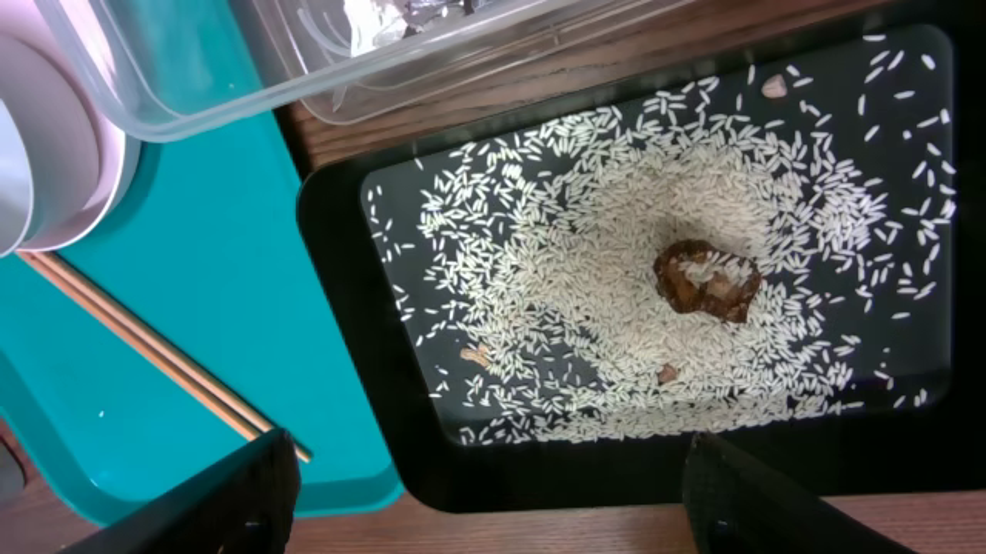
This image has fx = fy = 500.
From the jaws, how far left or right is the black tray near (891, 453)? (in centimetres) Round it.

right: 18 cm

How far back from the lens is the black tray near (891, 453)? (in centimetres) Round it.

about 22 cm

